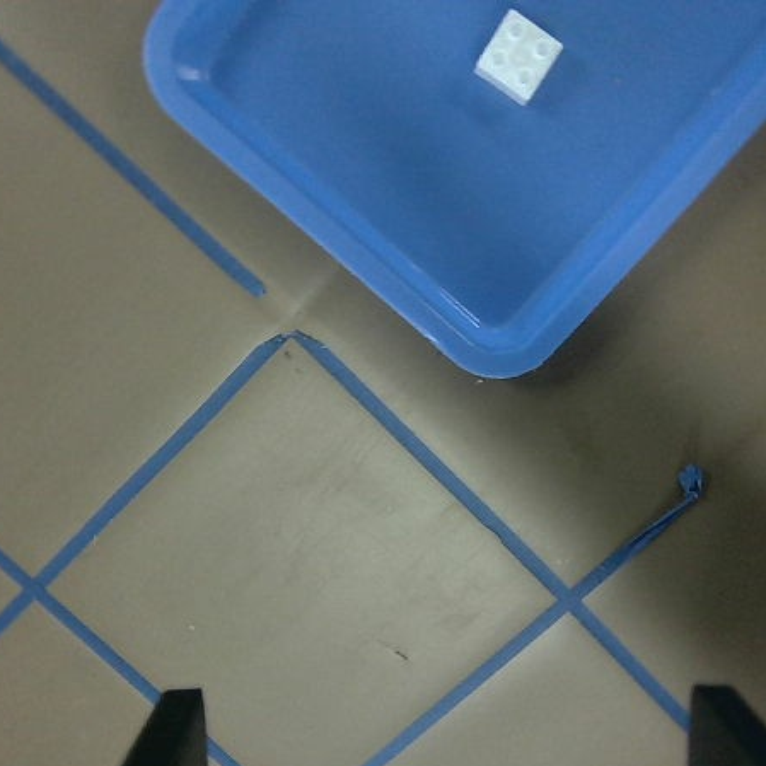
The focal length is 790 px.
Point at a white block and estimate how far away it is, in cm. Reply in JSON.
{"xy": [519, 55], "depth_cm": 40.5}
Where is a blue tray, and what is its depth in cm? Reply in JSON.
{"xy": [490, 214], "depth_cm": 44.3}
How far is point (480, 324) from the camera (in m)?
0.45
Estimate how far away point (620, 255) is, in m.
0.41
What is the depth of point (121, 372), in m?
0.47
